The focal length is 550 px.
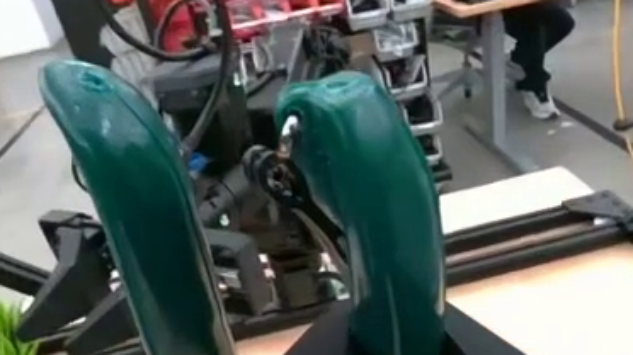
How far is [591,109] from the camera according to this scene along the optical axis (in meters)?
2.86

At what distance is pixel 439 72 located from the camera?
360.9cm

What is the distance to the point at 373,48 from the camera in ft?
6.96

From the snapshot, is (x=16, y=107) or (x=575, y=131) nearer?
(x=575, y=131)

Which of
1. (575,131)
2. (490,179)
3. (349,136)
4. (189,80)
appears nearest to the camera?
(349,136)

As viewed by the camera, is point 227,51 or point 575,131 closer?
point 227,51

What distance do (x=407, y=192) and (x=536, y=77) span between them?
3.08 m

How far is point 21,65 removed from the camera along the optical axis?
5.23 meters

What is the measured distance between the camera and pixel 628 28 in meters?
3.89

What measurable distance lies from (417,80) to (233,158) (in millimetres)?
1859

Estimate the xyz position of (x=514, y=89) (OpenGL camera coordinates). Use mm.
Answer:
(1145, 504, -3182)

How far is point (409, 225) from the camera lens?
0.263ft

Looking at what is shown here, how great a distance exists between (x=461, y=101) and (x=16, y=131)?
9.713ft

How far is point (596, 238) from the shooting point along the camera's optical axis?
0.58 m

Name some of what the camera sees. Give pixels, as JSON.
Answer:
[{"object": "pruning shears", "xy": [160, 252]}]

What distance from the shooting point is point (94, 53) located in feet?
14.06

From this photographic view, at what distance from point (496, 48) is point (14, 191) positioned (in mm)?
2614

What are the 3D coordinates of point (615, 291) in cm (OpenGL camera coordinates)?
(29.9, -11.4, -52.8)
